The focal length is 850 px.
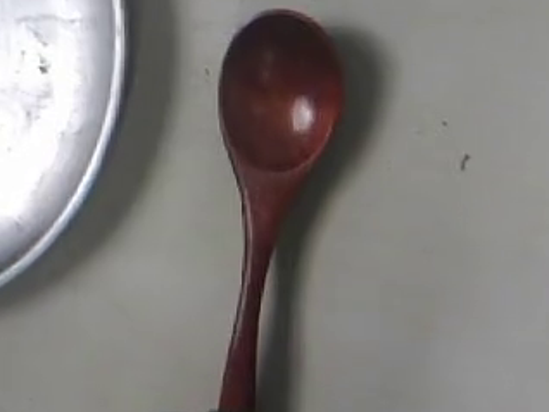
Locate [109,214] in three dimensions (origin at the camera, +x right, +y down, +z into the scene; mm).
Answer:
(-58, 3, 294)

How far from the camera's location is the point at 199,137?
0.286m

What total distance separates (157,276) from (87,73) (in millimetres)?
73

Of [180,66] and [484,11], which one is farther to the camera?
[180,66]

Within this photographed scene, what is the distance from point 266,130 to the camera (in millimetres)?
268

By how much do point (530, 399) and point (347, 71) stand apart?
4.60 inches

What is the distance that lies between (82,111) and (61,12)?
0.113 feet

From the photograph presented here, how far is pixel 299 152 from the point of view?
0.266 m

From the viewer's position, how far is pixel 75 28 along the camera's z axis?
0.289m

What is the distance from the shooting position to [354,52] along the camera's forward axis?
27.4 cm

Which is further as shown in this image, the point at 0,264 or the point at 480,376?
the point at 0,264

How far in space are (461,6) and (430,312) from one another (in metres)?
0.095

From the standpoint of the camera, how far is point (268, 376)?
285mm

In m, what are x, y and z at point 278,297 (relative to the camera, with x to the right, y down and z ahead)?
(0.001, 0.031, 0.283)

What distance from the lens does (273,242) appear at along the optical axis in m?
0.266

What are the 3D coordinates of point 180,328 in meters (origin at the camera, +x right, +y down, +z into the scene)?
(-0.032, 0.042, 0.291)

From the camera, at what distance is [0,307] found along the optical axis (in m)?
0.305

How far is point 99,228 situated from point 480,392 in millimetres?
138

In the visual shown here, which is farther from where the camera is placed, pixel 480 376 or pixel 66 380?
pixel 66 380

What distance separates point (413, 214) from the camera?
0.273 m

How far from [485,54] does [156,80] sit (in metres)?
0.106
